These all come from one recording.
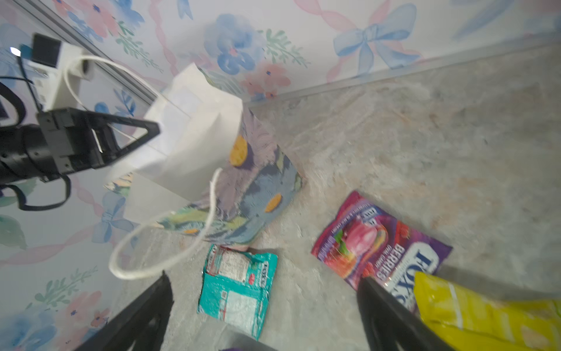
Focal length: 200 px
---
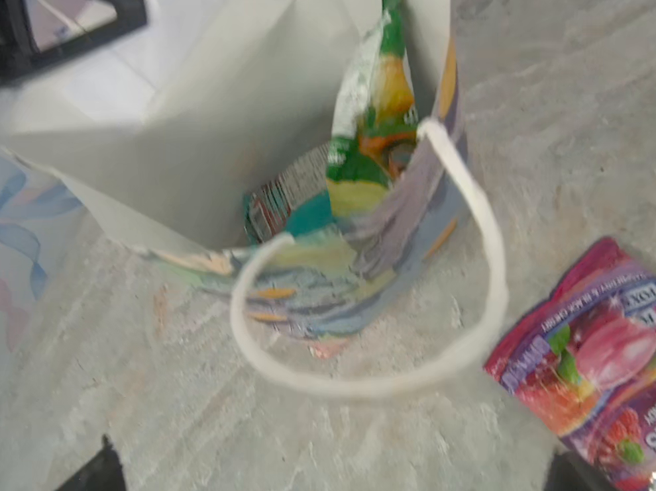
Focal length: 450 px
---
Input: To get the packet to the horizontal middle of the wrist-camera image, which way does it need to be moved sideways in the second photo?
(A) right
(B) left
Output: (B) left
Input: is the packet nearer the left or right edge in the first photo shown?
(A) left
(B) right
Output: (B) right
